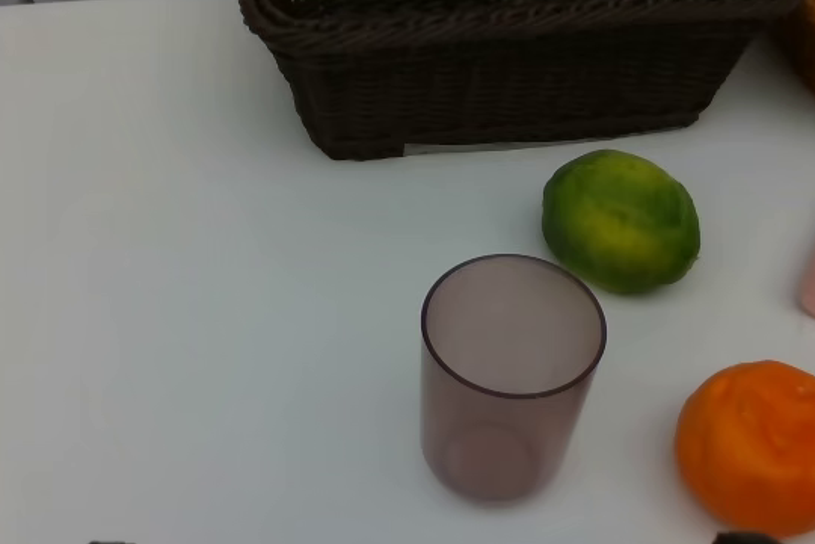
Which of the cup at pixel x=513, y=325 or the green fruit at pixel x=621, y=222 survives longer if the picture is cropped upward from its bottom? the green fruit
If the picture were flipped upside down, would the green fruit at pixel x=621, y=222 be above the cup at pixel x=513, y=325? no
